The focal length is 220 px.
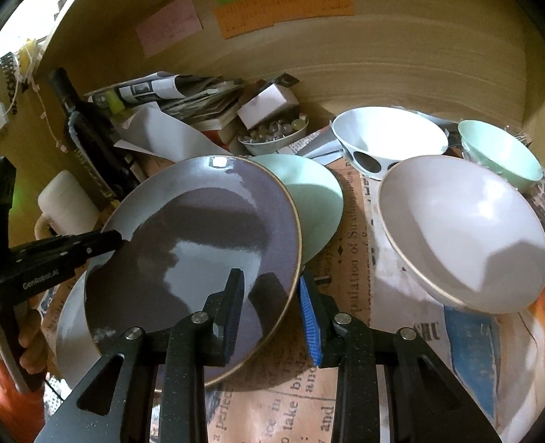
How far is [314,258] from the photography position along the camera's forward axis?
0.596 ft

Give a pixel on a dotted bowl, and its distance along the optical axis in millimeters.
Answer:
[385, 144], 264 millimeters

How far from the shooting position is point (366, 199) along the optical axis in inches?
8.51

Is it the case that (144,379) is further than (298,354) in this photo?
No

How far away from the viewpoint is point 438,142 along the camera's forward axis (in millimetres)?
190

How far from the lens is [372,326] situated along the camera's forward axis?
0.416 feet

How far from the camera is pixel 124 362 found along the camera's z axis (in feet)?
0.158

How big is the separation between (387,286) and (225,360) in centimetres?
13.1

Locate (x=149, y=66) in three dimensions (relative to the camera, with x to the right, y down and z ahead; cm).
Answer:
(-24.9, -31.8, 31.3)

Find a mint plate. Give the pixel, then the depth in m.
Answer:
[314,201], 0.222 m

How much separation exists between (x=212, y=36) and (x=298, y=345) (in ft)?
1.394

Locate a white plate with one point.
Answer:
(71, 326)

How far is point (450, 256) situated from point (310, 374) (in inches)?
5.75

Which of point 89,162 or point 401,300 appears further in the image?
point 89,162

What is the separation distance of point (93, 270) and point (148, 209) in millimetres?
84

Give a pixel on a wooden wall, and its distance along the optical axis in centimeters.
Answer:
(381, 58), 22.0 centimeters

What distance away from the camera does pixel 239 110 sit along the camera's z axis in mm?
283

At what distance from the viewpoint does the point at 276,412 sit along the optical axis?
9.7 cm

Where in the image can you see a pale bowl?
(463,233)

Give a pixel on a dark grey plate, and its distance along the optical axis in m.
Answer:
(203, 243), 0.175 m

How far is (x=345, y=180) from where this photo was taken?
0.797 ft

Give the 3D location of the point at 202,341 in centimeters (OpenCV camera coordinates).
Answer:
(-2.5, 4.3, 6.7)

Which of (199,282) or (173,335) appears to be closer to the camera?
(173,335)
